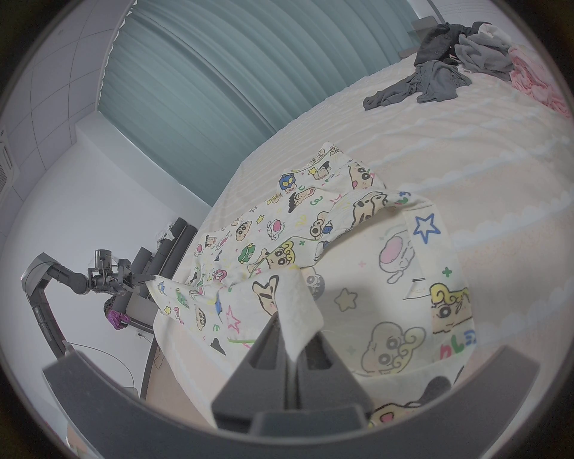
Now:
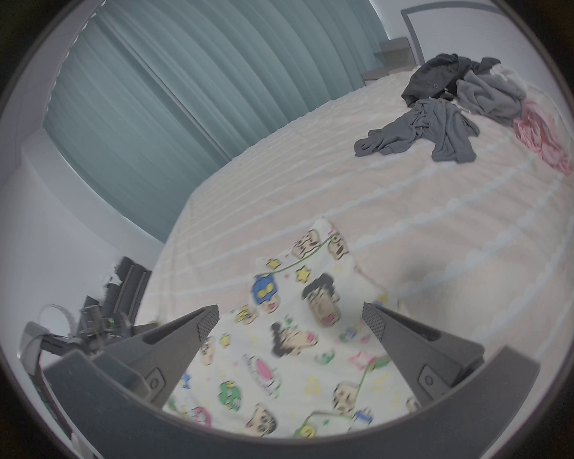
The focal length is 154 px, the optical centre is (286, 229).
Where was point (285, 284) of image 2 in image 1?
[300, 177]
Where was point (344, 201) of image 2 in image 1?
[347, 134]
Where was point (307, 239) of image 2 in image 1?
[318, 155]
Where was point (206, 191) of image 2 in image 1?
[255, 156]
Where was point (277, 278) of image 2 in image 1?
[296, 175]
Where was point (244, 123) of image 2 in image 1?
[289, 100]
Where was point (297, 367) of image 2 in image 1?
[294, 215]
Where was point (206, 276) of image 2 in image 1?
[249, 197]
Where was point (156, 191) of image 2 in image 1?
[211, 161]
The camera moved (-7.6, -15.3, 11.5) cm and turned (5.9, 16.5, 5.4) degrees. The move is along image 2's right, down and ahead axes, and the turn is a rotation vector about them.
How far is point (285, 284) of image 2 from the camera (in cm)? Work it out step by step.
Same point in image 1: (300, 177)
Lens distortion: small
Corrected for the turn = (300, 177) rotated by (-5.9, -16.5, -5.4) degrees = (251, 194)
Parallax in y = 194 - 284 = -90 px
Pixels from centre = 194 - 229 = -35 px
Depth = (focal length × move down - pixels from centre × move ahead) / parallax = (154 × (-15.3) - (-35) × 11.5) / (-90) = (-2356.2 - (-402.5)) / (-90) = -1953.7 / (-90) = 21.7 cm
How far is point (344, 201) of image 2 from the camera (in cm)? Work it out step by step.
Same point in image 1: (347, 134)
Lens distortion: too large to triangulate
Estimated depth ≈ 25.7 cm
